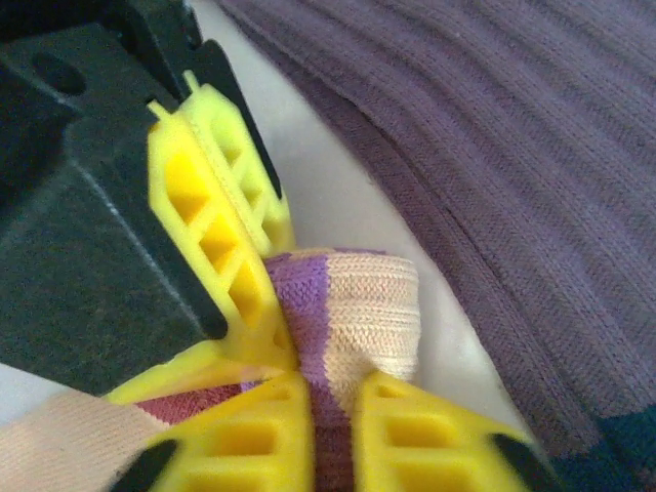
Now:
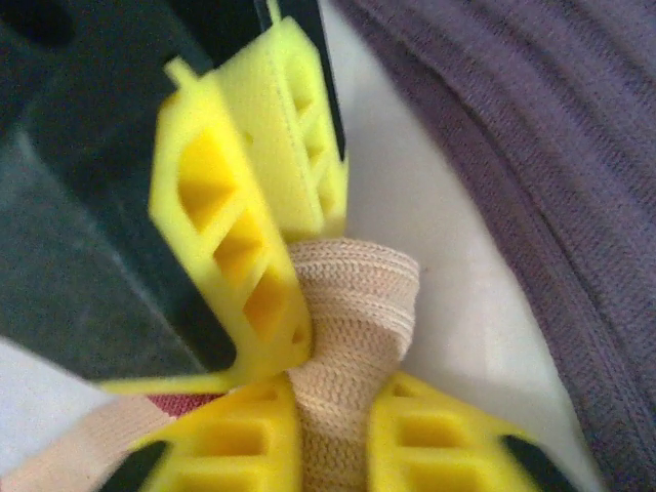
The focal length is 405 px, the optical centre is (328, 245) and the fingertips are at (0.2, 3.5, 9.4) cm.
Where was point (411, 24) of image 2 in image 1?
[324, 62]
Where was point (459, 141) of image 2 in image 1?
[377, 158]
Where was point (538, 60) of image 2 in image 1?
[429, 86]
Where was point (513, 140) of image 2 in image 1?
[418, 152]
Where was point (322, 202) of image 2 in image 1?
[269, 237]
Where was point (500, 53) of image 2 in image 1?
[399, 82]
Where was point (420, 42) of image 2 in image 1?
[334, 77]
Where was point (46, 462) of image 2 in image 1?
out of view
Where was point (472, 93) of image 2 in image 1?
[381, 116]
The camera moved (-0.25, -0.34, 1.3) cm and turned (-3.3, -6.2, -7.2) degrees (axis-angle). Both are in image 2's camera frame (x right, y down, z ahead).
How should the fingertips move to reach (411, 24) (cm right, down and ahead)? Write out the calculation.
Same point in image 1: (324, 62)
Lens distortion: small
Corrected for the turn = (324, 62) rotated by (3.3, 6.2, 7.2) degrees = (394, 35)
Parallax in x = 394 - 411 = -17 px
Pixels from centre = 394 - 328 = 66 px
Depth = (focal length * move right - pixels from centre * move ahead) / parallax = (405 * (-0.25) - 66 * 1.3) / (-17) = (-101.25 - 85.8) / (-17) = -187.05 / (-17) = 11.0 cm
Right of the camera = (x - centre x) * depth / focal length = (411 - 328) * 11.0 / 405 = 2.3 cm
Down from the camera = (y - centre y) * depth / focal length = (24 - 245) * 11.0 / 405 = -6.0 cm
Offset = (right, down, depth) - fingertips = (2.3, -6.0, 11.0) - (0.2, 3.5, 9.4) = (2.1, -9.5, 1.6) cm
Between the fingers? no
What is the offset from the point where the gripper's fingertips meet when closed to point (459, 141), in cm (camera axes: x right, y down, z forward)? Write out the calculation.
Same point in image 1: (377, 158)
Lens distortion: small
Corrected for the turn = (377, 158) rotated by (3.3, 6.2, 7.2) degrees = (436, 141)
Parallax in x = 436 - 459 = -23 px
Pixels from centre = 436 - 328 = 108 px
Depth = (focal length * move right - pixels from centre * move ahead) / parallax = (405 * (-0.25) - 108 * 1.3) / (-23) = (-101.25 - 140.4) / (-23) = -241.65 / (-23) = 10.5 cm
Right of the camera = (x - centre x) * depth / focal length = (459 - 328) * 10.5 / 405 = 3.4 cm
Down from the camera = (y - centre y) * depth / focal length = (141 - 245) * 10.5 / 405 = -2.7 cm
Offset = (right, down, depth) - fingertips = (3.4, -2.7, 10.5) - (0.2, 3.5, 9.4) = (3.2, -6.2, 1.1) cm
Between the fingers? no
